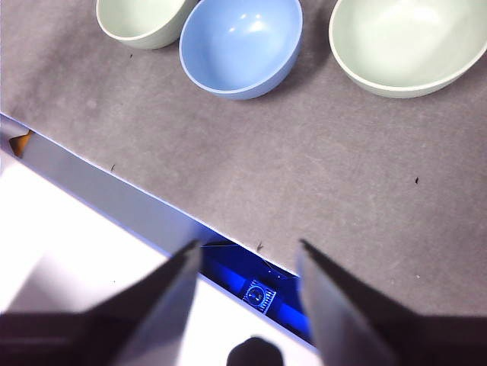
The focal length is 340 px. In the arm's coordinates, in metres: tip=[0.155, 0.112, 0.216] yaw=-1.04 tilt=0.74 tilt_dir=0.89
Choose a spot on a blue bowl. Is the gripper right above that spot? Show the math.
Blue bowl: pixel (239, 45)
Where the gripper would land: (313, 275)
Error right in the image: about -0.076 m
Error up in the image: about 0.267 m
Image right, in the arm's axes = (cos(yaw), sin(yaw)) = (cos(-1.04), sin(-1.04)) = (0.506, -0.862)
Image up, in the arm's axes = (-sin(yaw), cos(yaw)) = (0.862, 0.506)
Move = error right * image right + error up * image up = -0.076 * (0.506, -0.862) + 0.267 * (0.862, 0.506) = (0.192, 0.201) m
Target = tip + move = (0.155, 0.112) + (0.192, 0.201) = (0.347, 0.313) m
Length of the move = sqrt(0.192^2 + 0.201^2) = 0.278 m
Lined up (within 0.02 m)? 0.278 >= 0.02, so no
